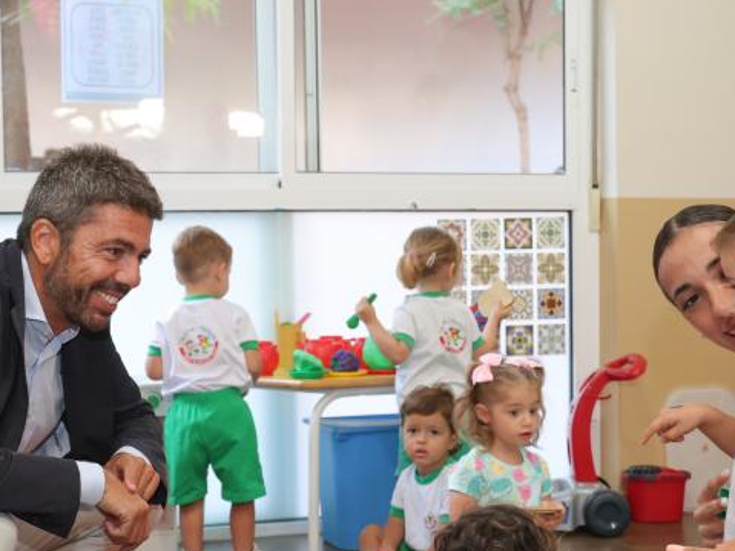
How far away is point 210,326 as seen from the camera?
167 inches

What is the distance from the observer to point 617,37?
5162 mm

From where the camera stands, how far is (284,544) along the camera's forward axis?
15.6 feet

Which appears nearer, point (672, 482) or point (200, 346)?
point (200, 346)

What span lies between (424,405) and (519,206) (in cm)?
150

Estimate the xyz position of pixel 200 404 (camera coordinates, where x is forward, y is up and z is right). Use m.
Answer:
(4.23, -0.40, -0.52)

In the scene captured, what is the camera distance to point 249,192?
485cm

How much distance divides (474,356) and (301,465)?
0.87 meters

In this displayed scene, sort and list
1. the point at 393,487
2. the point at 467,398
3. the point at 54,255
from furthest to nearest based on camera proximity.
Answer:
the point at 393,487 > the point at 467,398 > the point at 54,255

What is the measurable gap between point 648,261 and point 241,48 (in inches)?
67.8

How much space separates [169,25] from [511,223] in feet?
4.86

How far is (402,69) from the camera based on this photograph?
5195 millimetres

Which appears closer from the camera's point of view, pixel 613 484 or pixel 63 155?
pixel 63 155

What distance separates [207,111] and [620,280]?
1659 mm

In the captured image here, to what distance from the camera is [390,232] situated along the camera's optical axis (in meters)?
5.15

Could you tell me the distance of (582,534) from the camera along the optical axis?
187 inches

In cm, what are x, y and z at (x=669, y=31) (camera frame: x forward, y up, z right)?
(523, 91, 113)

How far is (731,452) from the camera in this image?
7.10 ft

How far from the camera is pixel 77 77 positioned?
186 inches

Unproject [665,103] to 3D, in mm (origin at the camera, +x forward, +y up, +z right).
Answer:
(5235, 644, 1115)

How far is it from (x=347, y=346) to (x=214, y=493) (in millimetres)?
784

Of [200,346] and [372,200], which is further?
[372,200]

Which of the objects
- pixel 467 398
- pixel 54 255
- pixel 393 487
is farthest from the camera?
pixel 393 487
